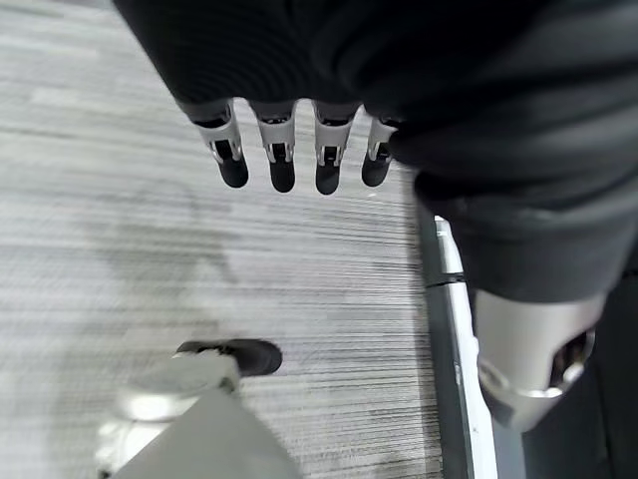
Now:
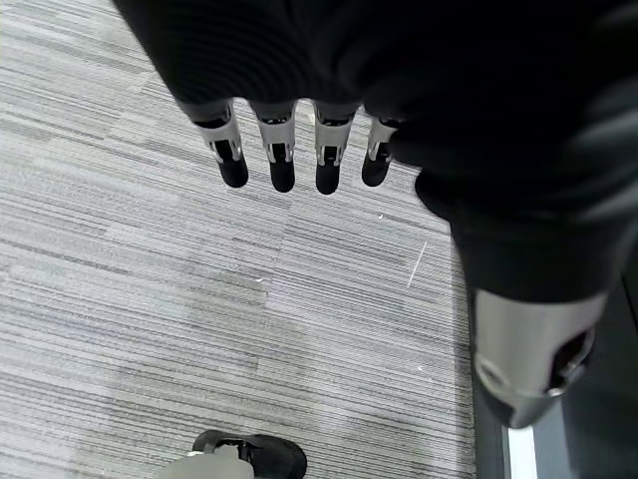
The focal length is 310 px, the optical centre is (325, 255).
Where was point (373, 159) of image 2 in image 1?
on the gripper
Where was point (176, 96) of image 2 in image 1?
on the gripper
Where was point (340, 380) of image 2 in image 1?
[305, 209]
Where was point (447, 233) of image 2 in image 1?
hidden
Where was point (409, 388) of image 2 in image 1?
[364, 209]
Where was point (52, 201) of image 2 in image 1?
out of view
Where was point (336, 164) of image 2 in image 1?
on the gripper
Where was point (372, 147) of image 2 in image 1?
on the gripper
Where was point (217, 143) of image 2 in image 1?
on the gripper
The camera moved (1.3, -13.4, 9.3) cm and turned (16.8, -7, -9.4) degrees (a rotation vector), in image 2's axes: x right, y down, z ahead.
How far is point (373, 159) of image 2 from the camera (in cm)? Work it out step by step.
Match in image 1: it moves with the camera, so can't triangulate
Estimated depth ≈ 14.7 cm
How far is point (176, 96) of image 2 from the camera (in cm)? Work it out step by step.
Match in image 1: it moves with the camera, so can't triangulate
Estimated depth ≈ 8.7 cm
